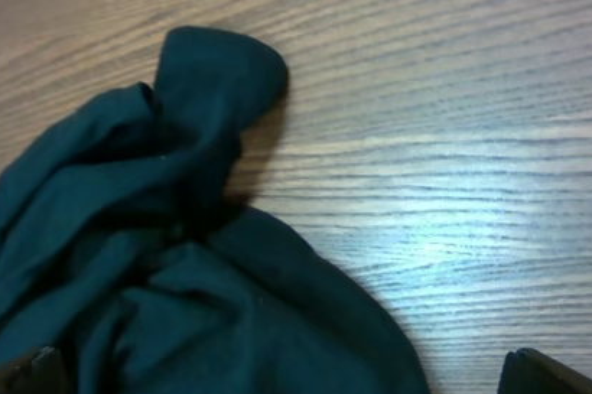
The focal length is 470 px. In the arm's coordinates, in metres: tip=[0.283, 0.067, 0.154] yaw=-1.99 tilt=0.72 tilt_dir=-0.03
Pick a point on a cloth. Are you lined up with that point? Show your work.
Cloth: at (243, 361)
Going straight down, the gripper lands at: (379, 334)
Gap right in the image ≈ -0.067 m
Gap up in the image ≈ -0.014 m
Image right, in the arm's axes = (cos(yaw), sin(yaw)) = (cos(-1.99), sin(-1.99)) = (-0.407, -0.913)
Image up, in the arm's axes = (-sin(yaw), cos(yaw)) = (0.913, -0.407)
Move = gap right × image right + gap up × image up = -0.067 × (-0.407, -0.913) + (-0.014) × (0.913, -0.407) = (0.014, 0.067) m
Goal = tip + move = (0.283, 0.067) + (0.014, 0.067) = (0.297, 0.134) m
Length of the move = √(0.014² + 0.067²) = 0.068 m
Lined up (within 0.02 m)? 0.068 ≥ 0.02, so no
